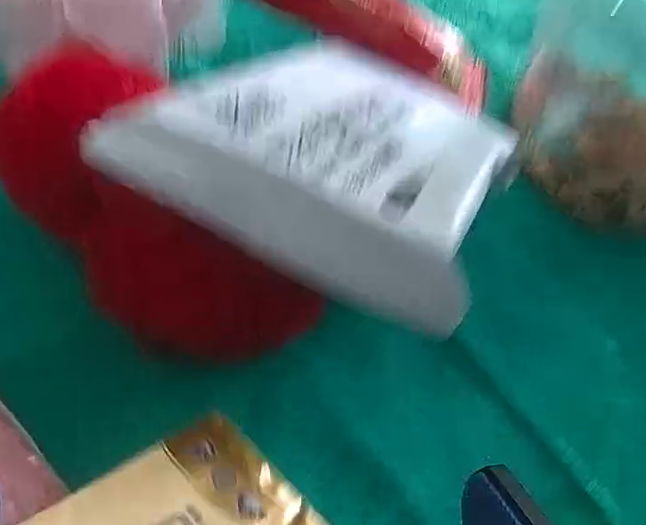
the green patterned tablecloth near column 531, row 412 z distance from camera: 7 inches
the red knitted yarn ball near column 131, row 233 distance to camera: 6 inches
depth reading for the spot at column 524, row 386: 7 inches
range to the spot at column 223, row 353: 7 inches
the spot at column 585, row 233 camera range: 8 inches
distance camera to the spot at column 173, row 135: 6 inches
the spot at column 158, row 12 observed depth: 8 inches
